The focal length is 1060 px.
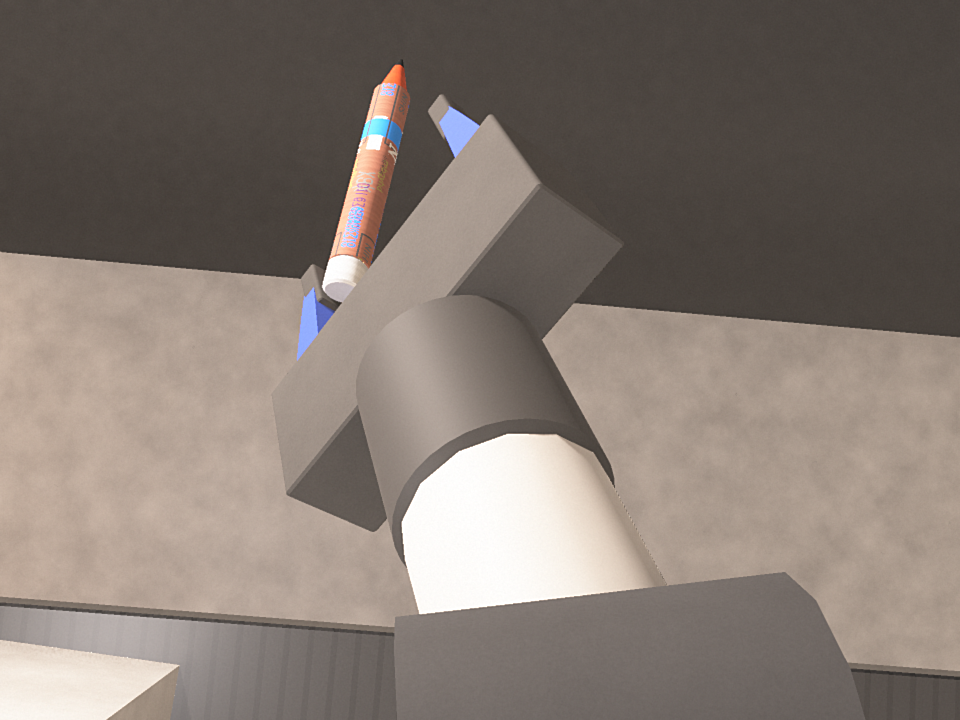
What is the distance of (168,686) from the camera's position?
0.66 metres

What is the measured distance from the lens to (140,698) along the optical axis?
59.6cm

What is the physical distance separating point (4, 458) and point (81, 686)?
91.6cm

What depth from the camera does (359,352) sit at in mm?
307

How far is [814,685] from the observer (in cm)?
16.5

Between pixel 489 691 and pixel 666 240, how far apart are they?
93.4 cm

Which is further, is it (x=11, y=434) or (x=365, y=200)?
(x=11, y=434)

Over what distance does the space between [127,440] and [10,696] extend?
903 millimetres

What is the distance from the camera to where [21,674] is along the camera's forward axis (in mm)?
600

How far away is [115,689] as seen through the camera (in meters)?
0.60

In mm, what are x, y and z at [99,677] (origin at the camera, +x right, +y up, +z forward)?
(-222, -185, 620)

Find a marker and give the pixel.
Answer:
(368,186)

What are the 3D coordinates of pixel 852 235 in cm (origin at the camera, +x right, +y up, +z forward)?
(34.6, 11.6, 98.7)

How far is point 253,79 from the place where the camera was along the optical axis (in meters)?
0.71

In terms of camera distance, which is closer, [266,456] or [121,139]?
[121,139]

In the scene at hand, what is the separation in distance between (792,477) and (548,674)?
1.36 m

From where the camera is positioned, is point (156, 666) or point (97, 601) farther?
point (97, 601)

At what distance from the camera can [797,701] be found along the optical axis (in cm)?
16.4
